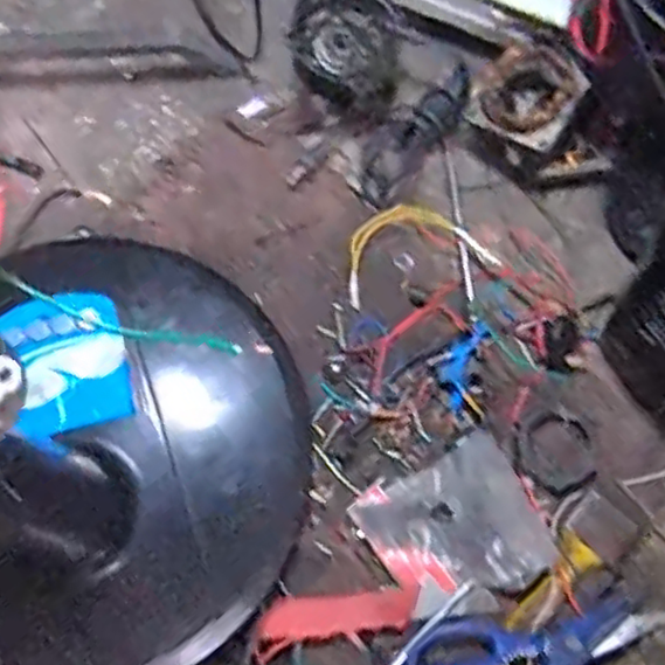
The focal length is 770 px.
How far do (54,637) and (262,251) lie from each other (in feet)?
1.035

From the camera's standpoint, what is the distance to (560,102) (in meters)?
0.575

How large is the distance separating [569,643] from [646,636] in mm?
67

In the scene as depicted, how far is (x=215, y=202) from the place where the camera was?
0.620 meters

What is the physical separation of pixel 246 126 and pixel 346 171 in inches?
3.50

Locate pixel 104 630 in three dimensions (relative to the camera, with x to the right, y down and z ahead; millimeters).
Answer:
(-154, 202, 520)

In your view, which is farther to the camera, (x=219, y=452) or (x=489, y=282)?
(x=489, y=282)

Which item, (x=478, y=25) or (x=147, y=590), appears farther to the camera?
(x=478, y=25)

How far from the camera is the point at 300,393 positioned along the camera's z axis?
0.597m

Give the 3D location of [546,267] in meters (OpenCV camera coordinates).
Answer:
(0.172, -0.053, 0.616)

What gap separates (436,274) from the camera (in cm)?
62.2

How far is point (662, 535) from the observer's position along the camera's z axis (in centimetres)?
58.1

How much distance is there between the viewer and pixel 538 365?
593 mm

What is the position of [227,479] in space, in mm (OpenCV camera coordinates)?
(-76, 107, 557)

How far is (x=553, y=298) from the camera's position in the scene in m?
0.611

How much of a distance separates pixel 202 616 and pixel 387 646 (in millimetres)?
136

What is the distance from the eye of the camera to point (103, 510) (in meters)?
0.537

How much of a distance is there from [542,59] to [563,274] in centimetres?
16.7

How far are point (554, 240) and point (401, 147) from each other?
150 mm

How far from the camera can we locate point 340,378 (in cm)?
60.3
